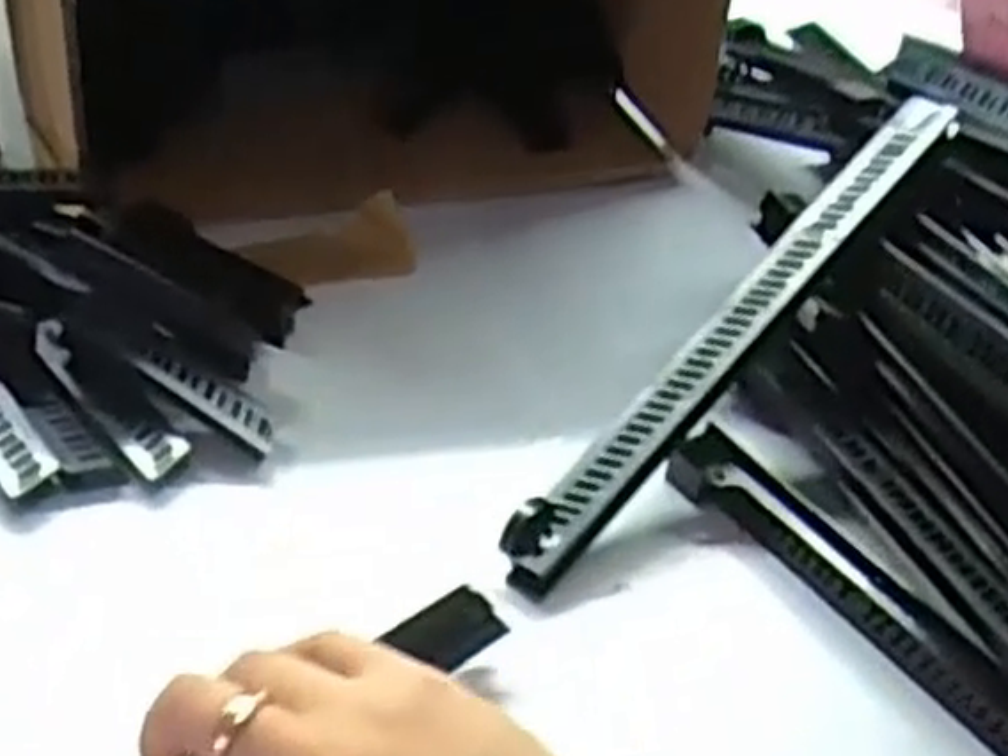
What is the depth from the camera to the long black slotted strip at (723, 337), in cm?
53.8
